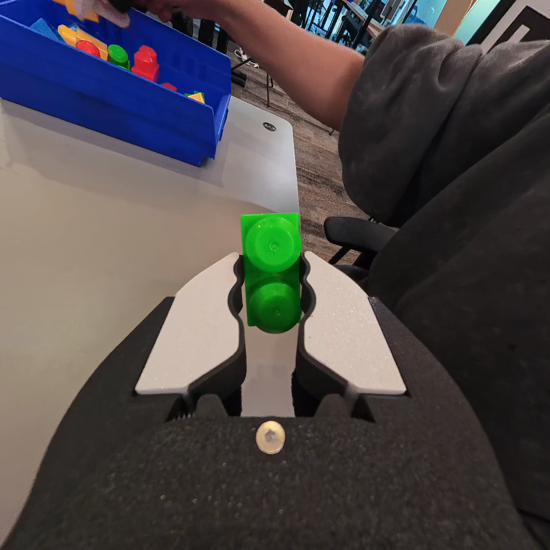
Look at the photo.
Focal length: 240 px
How far does the point at (x=202, y=206) lie from the point of view of this shot? Answer: Approximately 35.0 centimetres
which one is more distant the point at (x=462, y=306) or the point at (x=310, y=249) Answer: The point at (x=310, y=249)
What distance is there between the point at (x=453, y=101) and the point at (x=450, y=394)? Answer: Approximately 36.9 centimetres
